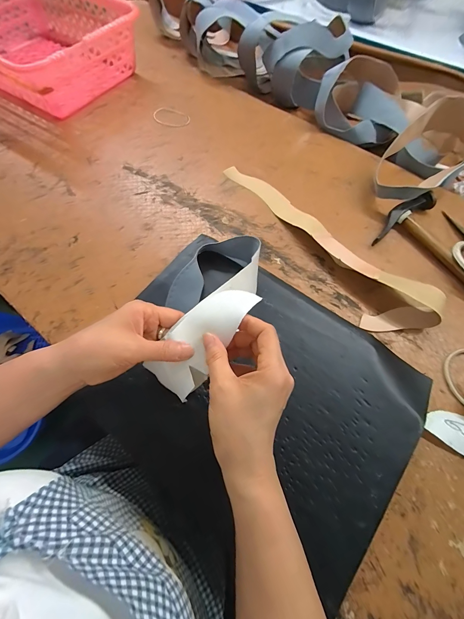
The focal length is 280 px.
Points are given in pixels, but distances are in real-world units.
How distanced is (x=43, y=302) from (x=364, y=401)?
490mm

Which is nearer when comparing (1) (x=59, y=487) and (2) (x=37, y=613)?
(2) (x=37, y=613)

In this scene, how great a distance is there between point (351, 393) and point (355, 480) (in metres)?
0.10

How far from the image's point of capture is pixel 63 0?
68.9 cm

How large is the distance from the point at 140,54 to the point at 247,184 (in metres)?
0.54

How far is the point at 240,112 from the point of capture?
0.62 meters

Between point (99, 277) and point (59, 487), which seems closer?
point (59, 487)

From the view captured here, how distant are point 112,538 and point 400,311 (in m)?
0.45

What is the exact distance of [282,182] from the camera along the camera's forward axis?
55.4 centimetres

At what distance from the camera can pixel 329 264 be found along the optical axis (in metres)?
0.47

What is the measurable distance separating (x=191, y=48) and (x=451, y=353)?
976 millimetres

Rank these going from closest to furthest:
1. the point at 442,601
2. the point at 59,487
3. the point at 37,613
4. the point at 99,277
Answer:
the point at 37,613, the point at 59,487, the point at 442,601, the point at 99,277

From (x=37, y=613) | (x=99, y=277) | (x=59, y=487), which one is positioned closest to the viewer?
(x=37, y=613)

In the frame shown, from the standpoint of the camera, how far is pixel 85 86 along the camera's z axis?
24.61 inches

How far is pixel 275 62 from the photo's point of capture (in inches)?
23.61

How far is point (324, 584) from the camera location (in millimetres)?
280

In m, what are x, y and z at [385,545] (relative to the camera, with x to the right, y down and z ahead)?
(0.171, 0.264, 0.309)

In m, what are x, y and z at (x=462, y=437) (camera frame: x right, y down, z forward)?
(0.291, 0.163, 0.351)

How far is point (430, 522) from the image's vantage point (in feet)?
1.05

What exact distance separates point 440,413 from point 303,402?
7.34 inches

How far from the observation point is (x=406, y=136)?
1.739 feet

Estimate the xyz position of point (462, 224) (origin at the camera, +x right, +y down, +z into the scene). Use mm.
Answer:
(419, -155, 503)

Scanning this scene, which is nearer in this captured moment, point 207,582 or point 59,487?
point 59,487
